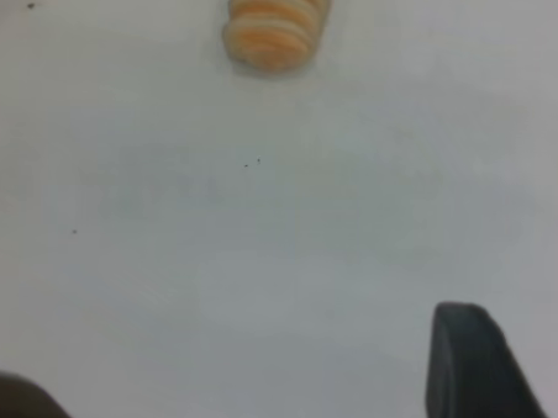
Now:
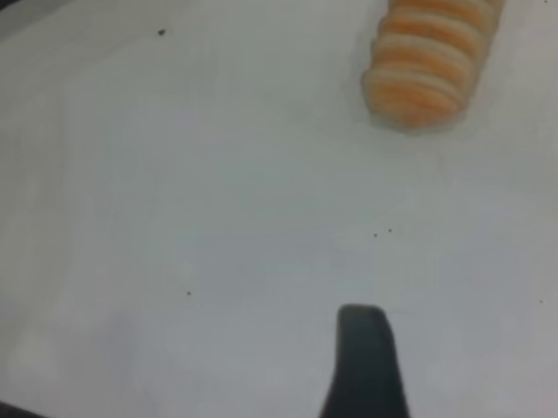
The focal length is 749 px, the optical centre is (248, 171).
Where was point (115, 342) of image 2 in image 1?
[5, 285]
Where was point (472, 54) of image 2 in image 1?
[316, 5]
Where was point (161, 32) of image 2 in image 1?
[30, 5]
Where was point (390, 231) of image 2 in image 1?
[260, 162]
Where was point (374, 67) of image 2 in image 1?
[233, 19]
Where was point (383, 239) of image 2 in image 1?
[254, 169]
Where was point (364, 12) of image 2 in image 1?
out of view
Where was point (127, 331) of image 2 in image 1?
[17, 273]
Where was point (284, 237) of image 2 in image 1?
[164, 175]
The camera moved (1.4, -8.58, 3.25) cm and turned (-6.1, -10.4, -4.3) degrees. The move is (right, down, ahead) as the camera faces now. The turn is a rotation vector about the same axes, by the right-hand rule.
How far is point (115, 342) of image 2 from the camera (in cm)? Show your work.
In image 1: (5, 285)
Lens distortion: small
Corrected for the turn = (5, 285) rotated by (6.1, 10.4, 4.3) degrees = (145, 189)
Disparity in y = 189 - 342 = -153 px
Pixels from centre = 189 - 171 = 18 px
Depth = (focal length * move down - pixels from centre * move ahead) / disparity = (749 * (-8.58) - 18 * 3.25) / (-153) = (-6426.42 - 58.5) / (-153) = -6484.92 / (-153) = 42.4 cm
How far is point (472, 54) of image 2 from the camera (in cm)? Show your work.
In image 1: (316, 5)
Lens distortion: small
Corrected for the turn = (316, 5) rotated by (6.1, 10.4, 4.3) degrees = (478, -78)
Disparity in y = -78 - 54 = -132 px
Pixels from centre = -78 - 171 = -249 px
Depth = (focal length * move down - pixels from centre * move ahead) / disparity = (749 * (-8.58) - (-249) * 3.25) / (-132) = (-6426.42 - (-809.25)) / (-132) = -5617.17 / (-132) = 42.6 cm
